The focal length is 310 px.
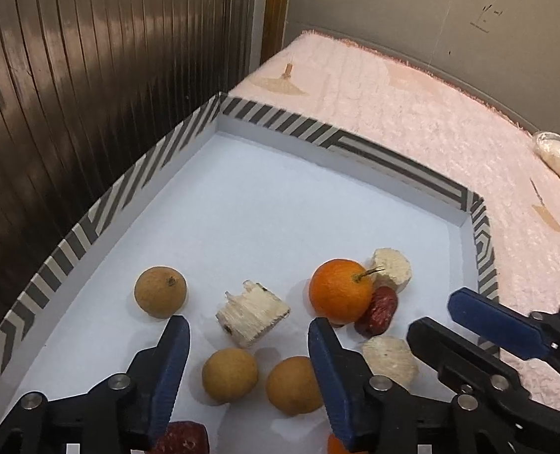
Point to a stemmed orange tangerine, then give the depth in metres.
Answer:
(340, 292), 0.136 metres

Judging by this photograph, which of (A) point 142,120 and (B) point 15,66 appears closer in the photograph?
(B) point 15,66

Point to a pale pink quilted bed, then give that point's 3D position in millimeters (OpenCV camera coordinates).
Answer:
(426,117), at (195, -147, 356)

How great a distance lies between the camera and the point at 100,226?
0.141 metres

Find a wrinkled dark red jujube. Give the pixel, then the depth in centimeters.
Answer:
(378, 309), 14.5 centimeters

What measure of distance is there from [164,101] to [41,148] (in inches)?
9.19

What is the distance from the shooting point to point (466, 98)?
48.3 cm

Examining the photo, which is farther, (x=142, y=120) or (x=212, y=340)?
(x=142, y=120)

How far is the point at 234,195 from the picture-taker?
20.0cm

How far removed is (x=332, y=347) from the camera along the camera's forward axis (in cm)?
9.6

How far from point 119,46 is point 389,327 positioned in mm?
385

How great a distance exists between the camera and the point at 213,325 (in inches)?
5.62

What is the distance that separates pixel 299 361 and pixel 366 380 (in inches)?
1.83

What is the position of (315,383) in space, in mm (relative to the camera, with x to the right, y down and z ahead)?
(16, 64, 114)

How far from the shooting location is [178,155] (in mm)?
197

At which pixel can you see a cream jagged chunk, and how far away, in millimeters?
(252, 313), 124 millimeters

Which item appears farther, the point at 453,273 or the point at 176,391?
the point at 453,273

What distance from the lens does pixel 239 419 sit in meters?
0.116

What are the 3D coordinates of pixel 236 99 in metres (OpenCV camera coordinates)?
(-0.031, -0.099, 0.219)

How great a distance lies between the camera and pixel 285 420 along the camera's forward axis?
0.390 feet

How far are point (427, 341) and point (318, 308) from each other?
5.5 cm
